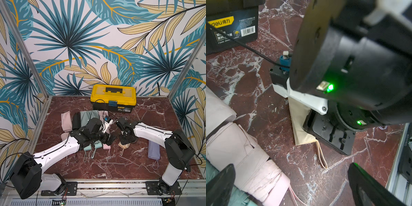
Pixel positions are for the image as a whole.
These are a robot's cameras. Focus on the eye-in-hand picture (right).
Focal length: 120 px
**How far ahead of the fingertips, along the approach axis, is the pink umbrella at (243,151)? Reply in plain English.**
The forward distance from the fingertips along the gripper's pointing direction to the pink umbrella at (243,151) is 3.1 in.

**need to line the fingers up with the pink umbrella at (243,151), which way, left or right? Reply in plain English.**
Horizontally, the pink umbrella at (243,151) is offset from the gripper to the left.

